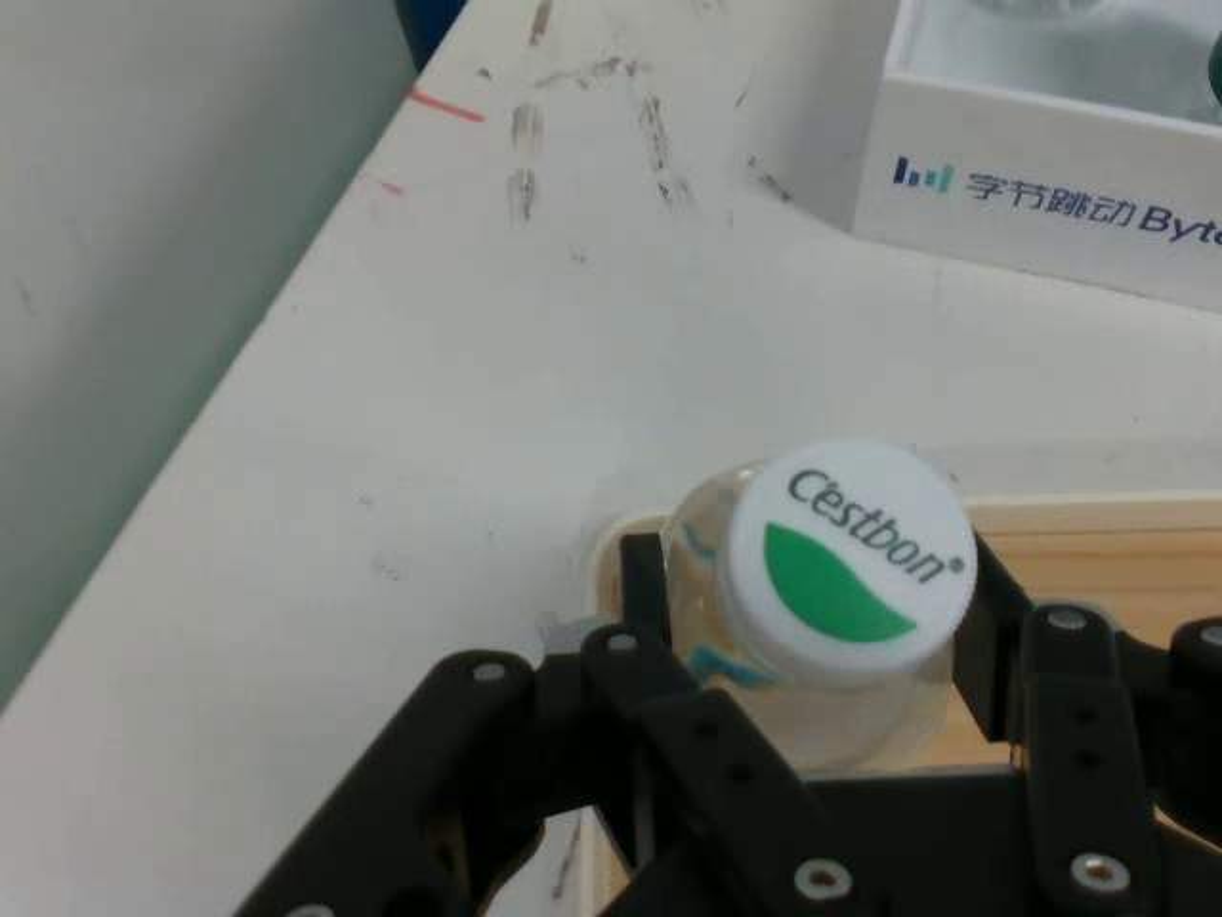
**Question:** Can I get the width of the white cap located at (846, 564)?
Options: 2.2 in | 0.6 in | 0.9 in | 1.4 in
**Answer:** 1.4 in

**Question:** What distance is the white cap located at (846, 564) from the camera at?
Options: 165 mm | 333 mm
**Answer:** 165 mm

